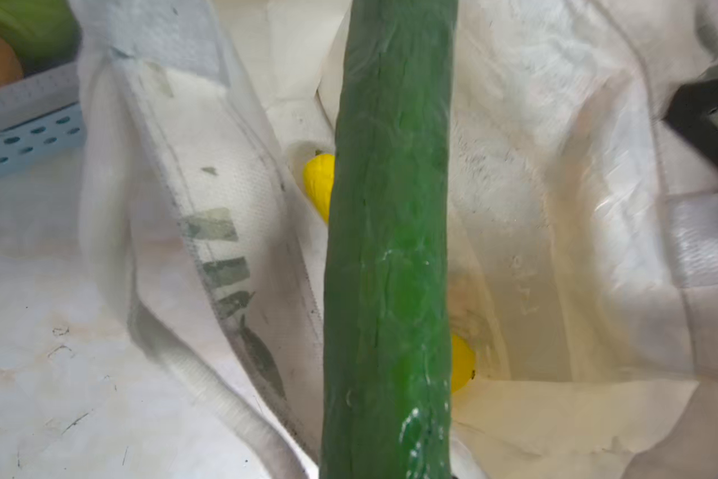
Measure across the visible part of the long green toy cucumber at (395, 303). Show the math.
Real size ≈ 2.6 cm
Edge pixels: (325, 303), (446, 304)
Size in the image = √((446 − 325)² + (304 − 303)²) = 121 px
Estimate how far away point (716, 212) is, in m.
0.164
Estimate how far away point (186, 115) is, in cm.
9.9
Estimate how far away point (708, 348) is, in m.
0.169
